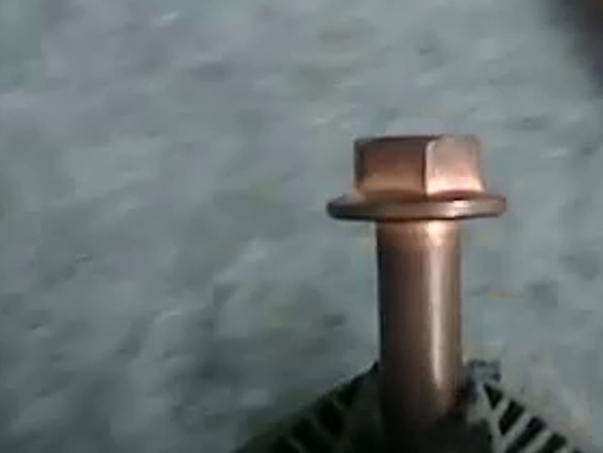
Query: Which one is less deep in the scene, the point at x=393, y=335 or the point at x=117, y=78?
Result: The point at x=393, y=335.
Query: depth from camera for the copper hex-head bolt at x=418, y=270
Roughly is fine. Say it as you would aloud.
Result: Eleven centimetres.
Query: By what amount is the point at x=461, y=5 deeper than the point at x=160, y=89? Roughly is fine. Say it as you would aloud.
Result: Five centimetres.
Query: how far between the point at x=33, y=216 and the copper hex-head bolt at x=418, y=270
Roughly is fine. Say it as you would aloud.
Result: Thirteen centimetres.
